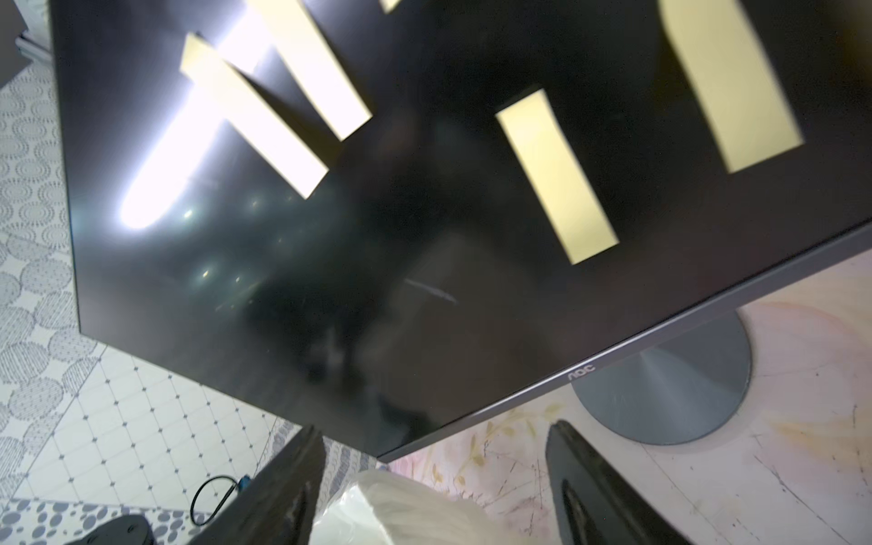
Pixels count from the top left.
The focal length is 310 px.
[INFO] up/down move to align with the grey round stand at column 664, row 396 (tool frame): Down by 185 millimeters
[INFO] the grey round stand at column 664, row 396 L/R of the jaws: Right
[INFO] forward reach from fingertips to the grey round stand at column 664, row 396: 186 millimeters
